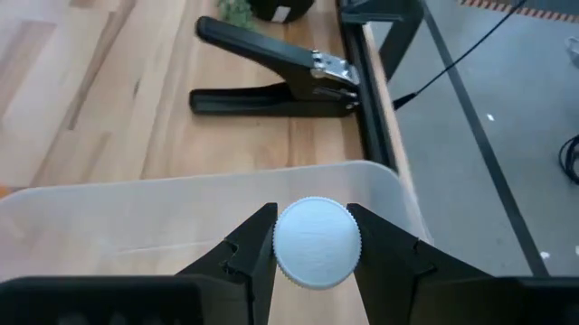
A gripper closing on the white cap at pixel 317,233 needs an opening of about 1 in.
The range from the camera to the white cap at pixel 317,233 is 3 in.
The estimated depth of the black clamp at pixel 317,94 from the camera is 10 in.
